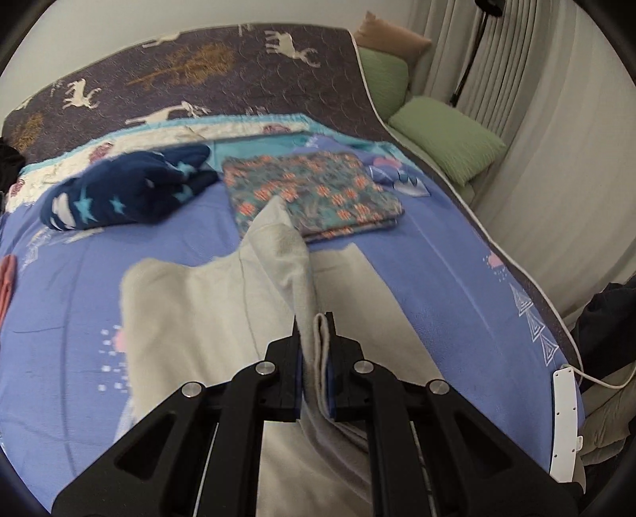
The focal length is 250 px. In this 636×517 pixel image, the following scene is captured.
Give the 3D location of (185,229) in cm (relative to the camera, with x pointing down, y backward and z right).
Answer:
(-3.5, -27.1, -16.0)

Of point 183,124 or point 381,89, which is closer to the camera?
point 183,124

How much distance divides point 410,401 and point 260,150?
2.102 feet

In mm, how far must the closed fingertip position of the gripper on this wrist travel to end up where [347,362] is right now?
49

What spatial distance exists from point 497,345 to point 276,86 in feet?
3.343

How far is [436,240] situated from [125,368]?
1.460 feet

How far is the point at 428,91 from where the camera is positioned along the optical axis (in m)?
1.029

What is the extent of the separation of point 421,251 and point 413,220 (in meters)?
0.087

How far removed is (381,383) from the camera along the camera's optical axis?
0.223 feet

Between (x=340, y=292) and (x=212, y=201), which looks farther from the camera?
(x=212, y=201)

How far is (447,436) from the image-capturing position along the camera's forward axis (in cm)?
4.4

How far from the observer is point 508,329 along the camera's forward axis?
277mm

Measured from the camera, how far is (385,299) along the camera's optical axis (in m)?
0.230

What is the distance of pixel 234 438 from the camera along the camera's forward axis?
4.6 cm

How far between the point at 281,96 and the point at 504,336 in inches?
38.18

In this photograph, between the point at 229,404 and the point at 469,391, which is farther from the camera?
the point at 469,391

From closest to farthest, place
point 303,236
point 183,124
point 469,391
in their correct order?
point 469,391 → point 303,236 → point 183,124

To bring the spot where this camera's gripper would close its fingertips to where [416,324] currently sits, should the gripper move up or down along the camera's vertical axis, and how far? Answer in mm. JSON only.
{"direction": "down", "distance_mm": 33}

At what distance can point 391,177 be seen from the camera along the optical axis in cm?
43.0

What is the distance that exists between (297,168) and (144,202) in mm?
233

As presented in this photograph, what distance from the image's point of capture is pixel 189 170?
0.320 m

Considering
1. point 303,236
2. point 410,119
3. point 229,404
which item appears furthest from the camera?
point 410,119

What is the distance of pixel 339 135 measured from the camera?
632 mm

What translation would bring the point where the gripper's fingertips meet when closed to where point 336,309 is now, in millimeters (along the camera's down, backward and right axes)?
(11, -87, 19)

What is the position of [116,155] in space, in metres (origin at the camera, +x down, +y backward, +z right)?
(-0.285, -0.466, -0.552)

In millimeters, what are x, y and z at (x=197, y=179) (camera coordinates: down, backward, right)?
(-124, -341, -186)

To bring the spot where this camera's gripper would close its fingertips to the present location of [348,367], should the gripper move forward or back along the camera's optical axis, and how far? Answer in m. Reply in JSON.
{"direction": "back", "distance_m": 0.050}
